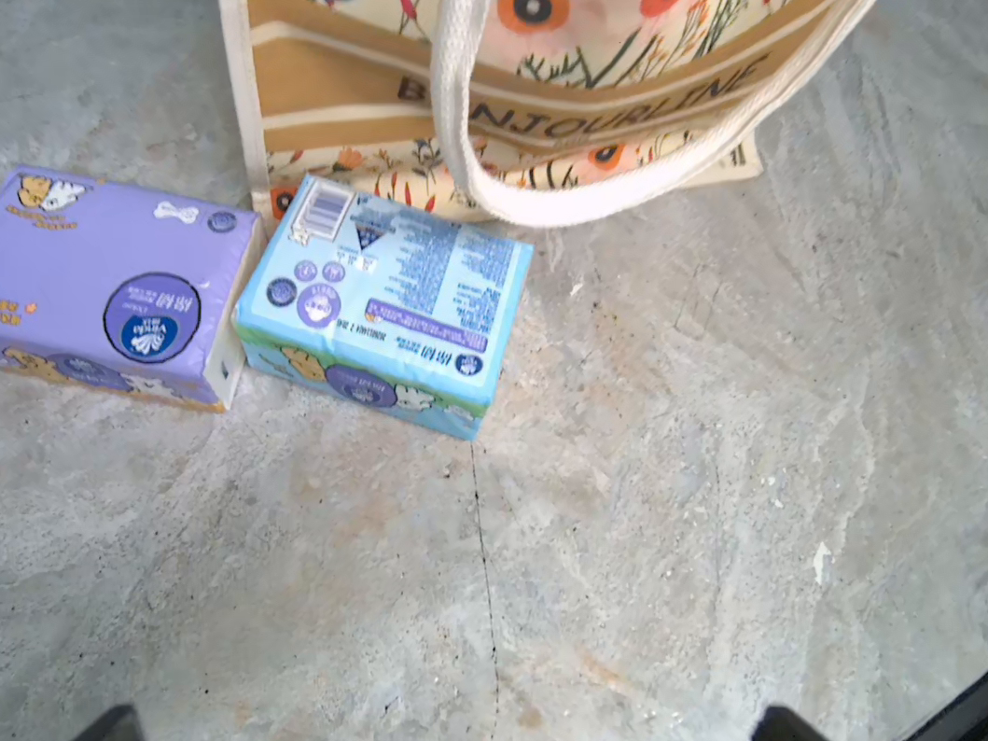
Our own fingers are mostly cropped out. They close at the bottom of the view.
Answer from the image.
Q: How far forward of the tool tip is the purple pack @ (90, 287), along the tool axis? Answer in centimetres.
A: 23.7
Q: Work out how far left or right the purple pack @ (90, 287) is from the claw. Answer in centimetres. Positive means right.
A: -17.9
